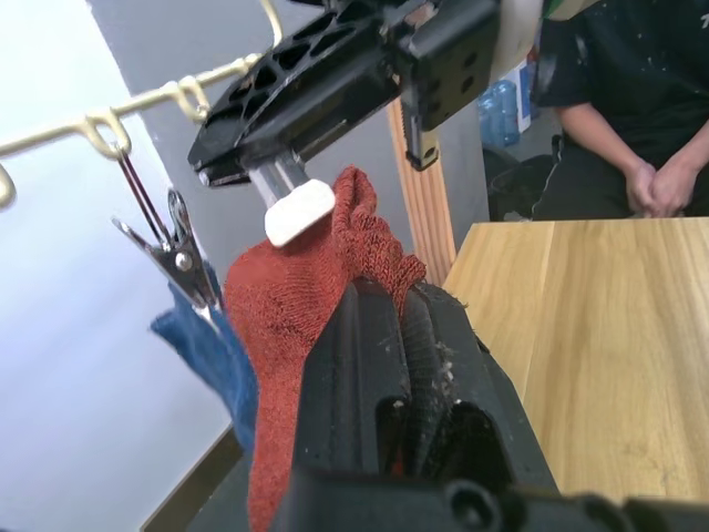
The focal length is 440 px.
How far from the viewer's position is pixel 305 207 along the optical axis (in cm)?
13.2

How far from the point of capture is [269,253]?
13.8 cm

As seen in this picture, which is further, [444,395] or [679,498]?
[679,498]

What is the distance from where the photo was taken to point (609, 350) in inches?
13.72

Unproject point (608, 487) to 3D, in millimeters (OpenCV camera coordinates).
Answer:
(170, 144, 277)

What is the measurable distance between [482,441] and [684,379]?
0.335 meters

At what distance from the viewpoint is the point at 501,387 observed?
0.223 feet

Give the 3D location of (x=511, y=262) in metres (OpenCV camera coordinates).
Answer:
(0.183, -0.004, 0.486)

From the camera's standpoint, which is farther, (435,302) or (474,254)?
(474,254)

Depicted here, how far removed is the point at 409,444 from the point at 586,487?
0.286m

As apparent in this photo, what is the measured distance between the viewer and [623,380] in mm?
326

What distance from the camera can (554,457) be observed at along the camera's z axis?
30.5cm

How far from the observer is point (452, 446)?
0.064 metres

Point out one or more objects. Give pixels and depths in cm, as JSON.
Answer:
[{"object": "seated person", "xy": [620, 101], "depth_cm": 85.8}]

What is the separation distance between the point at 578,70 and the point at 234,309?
97.0 cm

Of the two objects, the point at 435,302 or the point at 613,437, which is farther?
the point at 613,437

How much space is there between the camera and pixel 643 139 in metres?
0.874

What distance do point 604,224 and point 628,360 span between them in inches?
7.19
